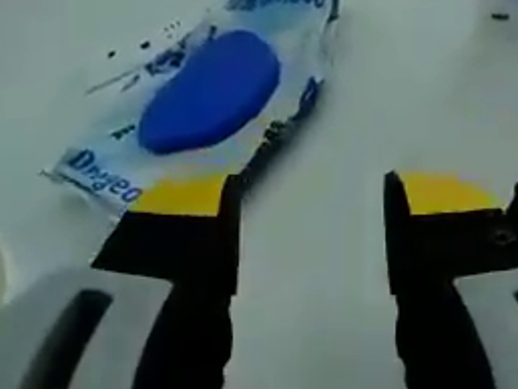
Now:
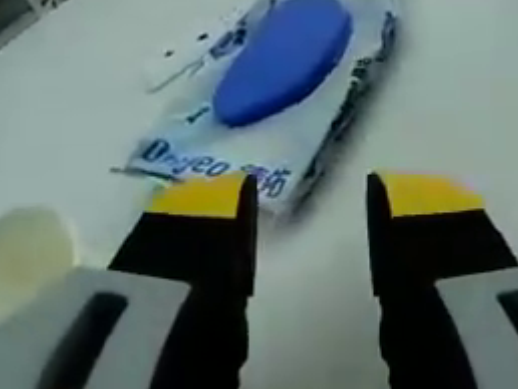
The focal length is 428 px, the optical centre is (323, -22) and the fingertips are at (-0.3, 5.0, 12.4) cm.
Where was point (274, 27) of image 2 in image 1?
[209, 59]
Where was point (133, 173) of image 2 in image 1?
[60, 179]
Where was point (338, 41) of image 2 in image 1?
[263, 89]
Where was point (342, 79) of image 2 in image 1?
[256, 134]
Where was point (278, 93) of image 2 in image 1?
[198, 129]
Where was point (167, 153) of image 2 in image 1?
[92, 165]
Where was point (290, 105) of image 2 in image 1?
[206, 145]
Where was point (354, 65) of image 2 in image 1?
[268, 125]
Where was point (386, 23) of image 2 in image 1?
[307, 88]
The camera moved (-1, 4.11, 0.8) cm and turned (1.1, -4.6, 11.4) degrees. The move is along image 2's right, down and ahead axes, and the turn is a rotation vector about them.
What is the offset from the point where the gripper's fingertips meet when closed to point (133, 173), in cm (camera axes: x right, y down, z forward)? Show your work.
Match in image 1: (60, 179)
Lens distortion: too large to triangulate
Depth ≈ 18.6 cm
Right of the camera ≈ -9.7 cm
Down from the camera ≈ 9.9 cm
Offset = (right, down, depth) - fingertips = (-9.7, 9.9, 18.6) - (-0.3, 5.0, 12.4) = (-9.4, 4.9, 6.2) cm
Would the fingertips close on that exact spot? no
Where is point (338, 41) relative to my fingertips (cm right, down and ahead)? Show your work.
Match in image 1: (263, 89)
Lens distortion: too large to triangulate
Depth ≈ 23.3 cm
Right of the camera = (x - centre x) · depth / focal length = (338 - 323) · 23.3 / 428 = 0.8 cm
Down from the camera = (y - centre y) · depth / focal length = (41 - (-22)) · 23.3 / 428 = 3.4 cm
Offset = (right, down, depth) - fingertips = (0.8, 3.4, 23.3) - (-0.3, 5.0, 12.4) = (1.1, -1.6, 10.9) cm
Would the fingertips close on that exact spot? no
